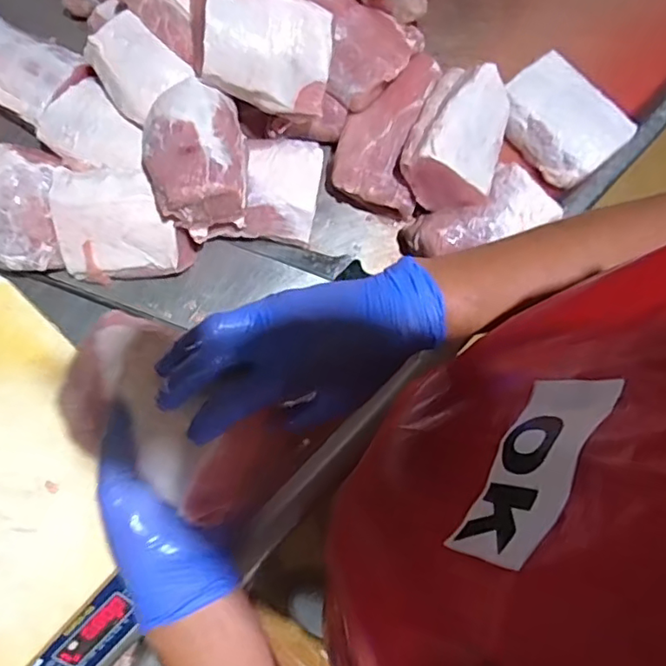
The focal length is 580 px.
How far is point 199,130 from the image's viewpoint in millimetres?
656

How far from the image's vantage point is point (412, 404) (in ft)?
1.362

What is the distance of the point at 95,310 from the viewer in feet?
2.362

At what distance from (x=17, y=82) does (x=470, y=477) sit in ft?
2.512

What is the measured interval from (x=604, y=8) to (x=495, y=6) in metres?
0.730

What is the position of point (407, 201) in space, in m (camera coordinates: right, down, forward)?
(0.091, -0.162, 0.713)

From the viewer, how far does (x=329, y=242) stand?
749 millimetres

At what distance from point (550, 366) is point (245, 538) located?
0.446 metres

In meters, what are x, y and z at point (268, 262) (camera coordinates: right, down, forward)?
(-0.082, -0.089, 0.735)

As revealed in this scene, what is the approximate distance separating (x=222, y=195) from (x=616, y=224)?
1.355 feet

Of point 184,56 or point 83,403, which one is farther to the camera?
point 184,56

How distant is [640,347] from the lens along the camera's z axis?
0.851 ft

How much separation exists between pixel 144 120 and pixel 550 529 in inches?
25.84

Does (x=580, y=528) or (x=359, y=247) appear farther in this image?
(x=359, y=247)

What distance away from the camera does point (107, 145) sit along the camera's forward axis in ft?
2.352

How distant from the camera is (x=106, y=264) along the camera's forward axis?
0.695m

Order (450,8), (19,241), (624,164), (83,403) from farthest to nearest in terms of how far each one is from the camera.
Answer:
(450,8) → (624,164) → (19,241) → (83,403)

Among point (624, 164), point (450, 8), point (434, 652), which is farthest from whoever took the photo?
point (450, 8)

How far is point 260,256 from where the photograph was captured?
0.740m

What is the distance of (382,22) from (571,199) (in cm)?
32.7

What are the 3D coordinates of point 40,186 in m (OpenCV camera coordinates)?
(-0.348, -0.174, 0.683)

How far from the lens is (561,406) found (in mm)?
271

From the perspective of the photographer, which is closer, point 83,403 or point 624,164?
point 83,403
